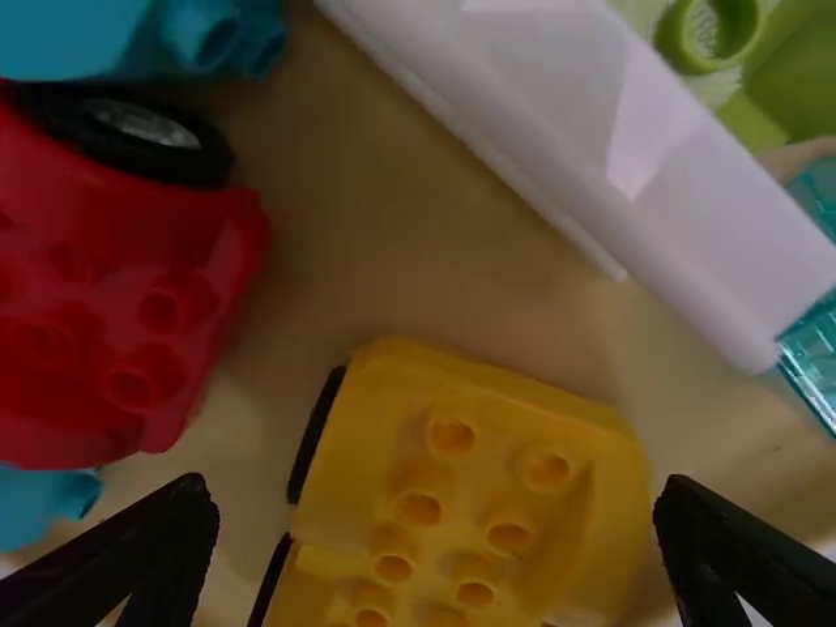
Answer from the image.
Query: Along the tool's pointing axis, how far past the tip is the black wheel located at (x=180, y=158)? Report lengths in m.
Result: It's 0.010 m.
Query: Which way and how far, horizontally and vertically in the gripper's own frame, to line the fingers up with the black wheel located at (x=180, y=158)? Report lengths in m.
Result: Move 0.038 m left and 0.061 m up.
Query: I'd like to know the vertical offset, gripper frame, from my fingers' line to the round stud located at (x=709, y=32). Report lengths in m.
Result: Go 0.077 m up.
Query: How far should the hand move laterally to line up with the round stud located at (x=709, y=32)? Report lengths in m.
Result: Just about 0.033 m right.
